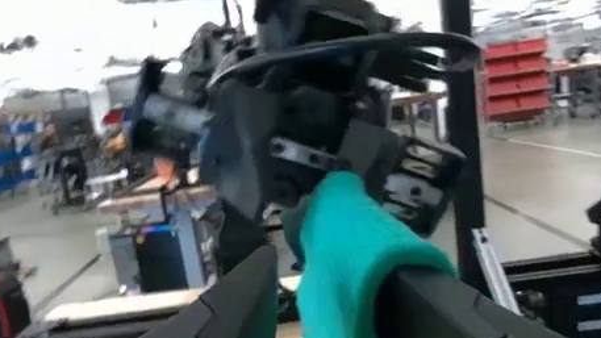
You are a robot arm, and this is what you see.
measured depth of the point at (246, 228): 630 millimetres
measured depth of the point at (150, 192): 2163 millimetres
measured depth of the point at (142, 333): 650 millimetres
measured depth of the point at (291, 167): 224 millimetres
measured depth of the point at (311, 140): 233 millimetres
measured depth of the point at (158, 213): 2256 millimetres
